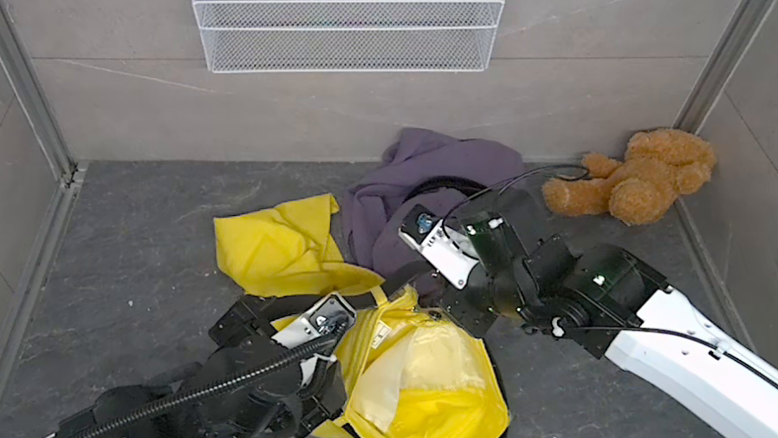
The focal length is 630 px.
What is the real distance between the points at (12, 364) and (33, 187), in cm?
35.2
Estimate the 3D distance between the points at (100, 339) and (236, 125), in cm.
46.1
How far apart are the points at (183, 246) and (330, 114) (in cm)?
36.1
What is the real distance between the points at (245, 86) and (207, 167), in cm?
19.7
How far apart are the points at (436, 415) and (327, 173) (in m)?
0.514
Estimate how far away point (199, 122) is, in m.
1.189
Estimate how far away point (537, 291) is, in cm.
53.8
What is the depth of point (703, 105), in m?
1.135
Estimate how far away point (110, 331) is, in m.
1.005
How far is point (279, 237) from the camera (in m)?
1.062
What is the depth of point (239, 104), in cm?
117.4
